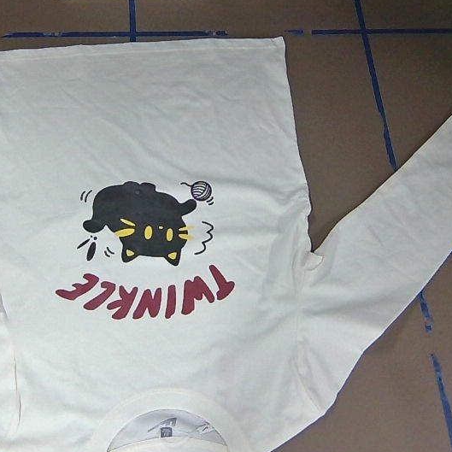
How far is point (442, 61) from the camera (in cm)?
100.7
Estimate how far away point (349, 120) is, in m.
0.952
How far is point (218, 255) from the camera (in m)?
0.839
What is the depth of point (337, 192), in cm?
89.1
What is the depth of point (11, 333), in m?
0.774
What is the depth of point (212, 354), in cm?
78.2
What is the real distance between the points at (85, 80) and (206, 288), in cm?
39.0
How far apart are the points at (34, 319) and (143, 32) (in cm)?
50.5
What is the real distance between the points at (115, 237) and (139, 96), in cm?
24.0
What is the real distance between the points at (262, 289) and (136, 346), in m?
0.189
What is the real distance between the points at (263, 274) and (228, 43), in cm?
40.6
